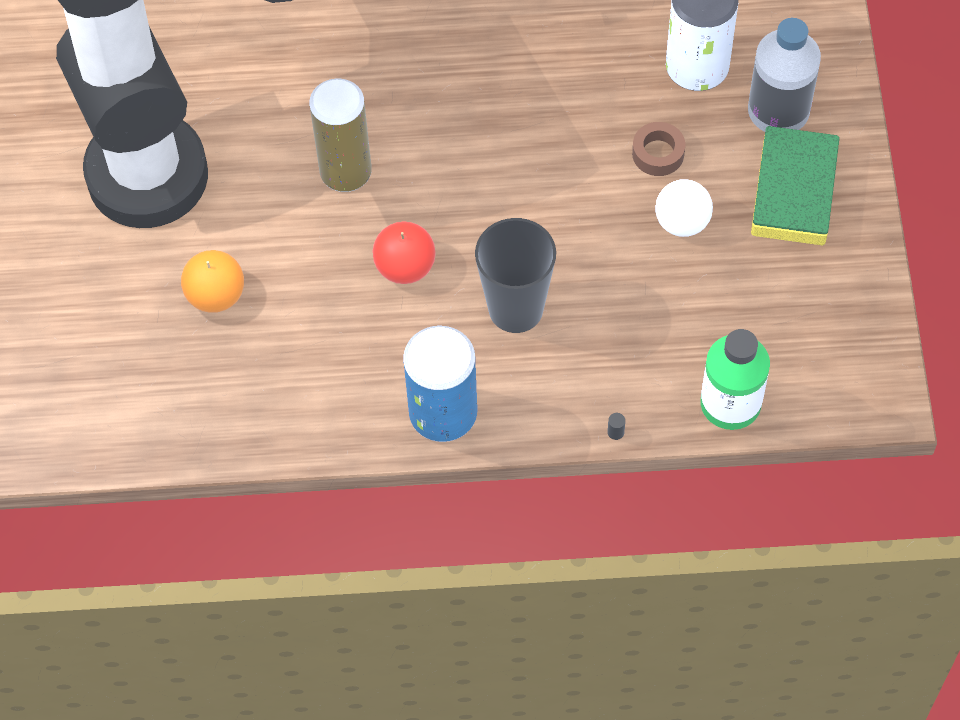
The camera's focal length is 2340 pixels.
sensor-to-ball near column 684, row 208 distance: 2.29 m
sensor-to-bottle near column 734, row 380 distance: 2.16 m
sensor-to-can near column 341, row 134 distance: 2.27 m
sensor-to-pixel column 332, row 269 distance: 2.33 m
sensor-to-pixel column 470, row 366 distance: 2.14 m
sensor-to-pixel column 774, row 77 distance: 2.30 m
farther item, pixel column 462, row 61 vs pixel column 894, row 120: pixel column 894, row 120
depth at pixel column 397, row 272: 2.28 m
